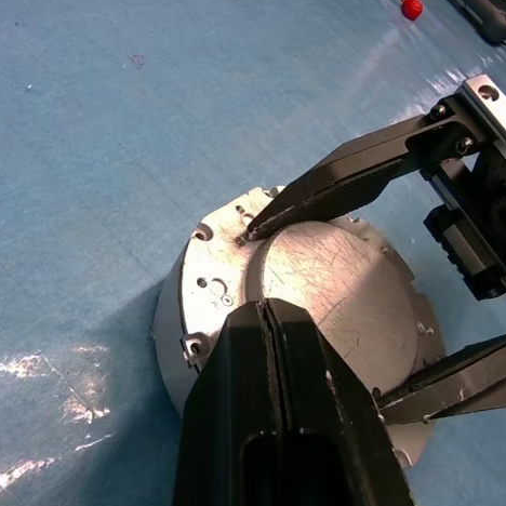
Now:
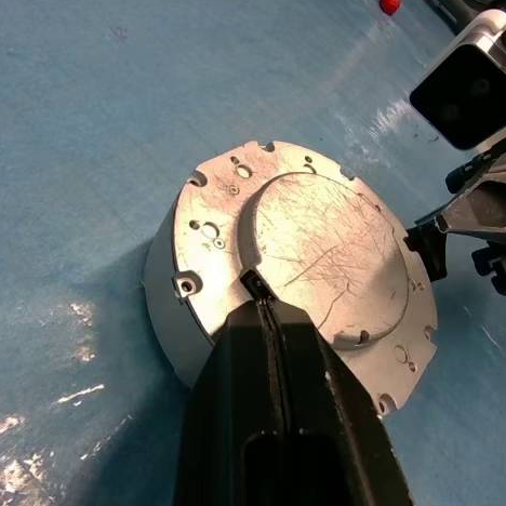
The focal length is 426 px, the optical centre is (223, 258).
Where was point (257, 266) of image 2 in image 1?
hidden
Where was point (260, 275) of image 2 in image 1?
hidden
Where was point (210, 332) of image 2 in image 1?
hidden
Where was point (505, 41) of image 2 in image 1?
moved
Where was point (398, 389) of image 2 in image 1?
hidden
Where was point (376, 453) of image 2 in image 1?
on the gripper
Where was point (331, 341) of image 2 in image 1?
hidden
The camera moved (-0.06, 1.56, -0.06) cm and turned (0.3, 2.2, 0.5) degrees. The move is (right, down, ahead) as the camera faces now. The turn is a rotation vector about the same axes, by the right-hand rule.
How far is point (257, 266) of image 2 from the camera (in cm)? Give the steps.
Match in image 1: hidden, so can't triangulate
Depth by eye: about 10.8 cm
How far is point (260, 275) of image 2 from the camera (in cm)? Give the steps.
Match in image 1: hidden, so can't triangulate
Depth by eye: about 10.8 cm
